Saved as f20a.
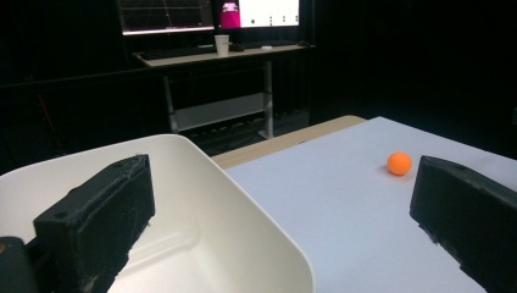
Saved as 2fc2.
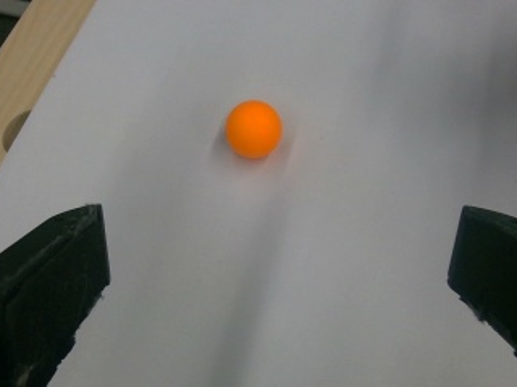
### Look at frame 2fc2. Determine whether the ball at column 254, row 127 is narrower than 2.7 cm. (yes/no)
No.

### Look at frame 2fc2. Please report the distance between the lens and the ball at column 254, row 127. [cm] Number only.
23.5

